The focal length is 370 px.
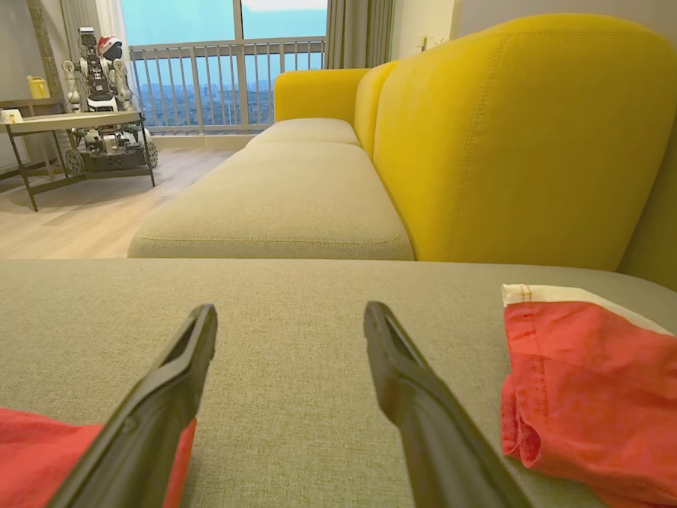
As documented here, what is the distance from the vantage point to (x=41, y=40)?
276.9cm

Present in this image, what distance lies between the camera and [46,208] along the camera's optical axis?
6.281ft

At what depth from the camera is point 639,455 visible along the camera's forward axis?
223 millimetres

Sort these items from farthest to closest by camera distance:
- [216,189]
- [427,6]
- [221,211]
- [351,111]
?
1. [351,111]
2. [427,6]
3. [216,189]
4. [221,211]

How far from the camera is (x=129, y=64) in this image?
3.738 metres

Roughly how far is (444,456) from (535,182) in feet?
2.027

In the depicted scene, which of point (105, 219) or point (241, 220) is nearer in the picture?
point (241, 220)

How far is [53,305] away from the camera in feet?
1.168

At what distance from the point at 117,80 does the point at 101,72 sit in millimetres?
135

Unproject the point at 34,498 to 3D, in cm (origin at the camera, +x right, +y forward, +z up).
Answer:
(-15.3, 15.4, -12.4)

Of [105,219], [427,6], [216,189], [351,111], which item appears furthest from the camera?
[351,111]

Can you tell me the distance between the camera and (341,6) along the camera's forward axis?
11.391 feet

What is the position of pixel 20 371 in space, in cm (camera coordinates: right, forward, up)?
(-26.4, 26.3, -9.7)

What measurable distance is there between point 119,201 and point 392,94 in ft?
5.512

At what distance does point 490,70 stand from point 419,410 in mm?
610

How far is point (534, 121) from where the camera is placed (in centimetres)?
57.0

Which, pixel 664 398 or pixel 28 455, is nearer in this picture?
pixel 28 455

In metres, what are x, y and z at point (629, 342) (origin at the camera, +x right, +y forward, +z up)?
(0.202, 0.278, -0.063)

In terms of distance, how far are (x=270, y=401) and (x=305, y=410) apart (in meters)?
0.026

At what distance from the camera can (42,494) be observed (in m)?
0.156

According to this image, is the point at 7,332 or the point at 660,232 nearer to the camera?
the point at 7,332

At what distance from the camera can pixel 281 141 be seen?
1760 millimetres

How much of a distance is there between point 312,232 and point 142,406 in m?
0.639
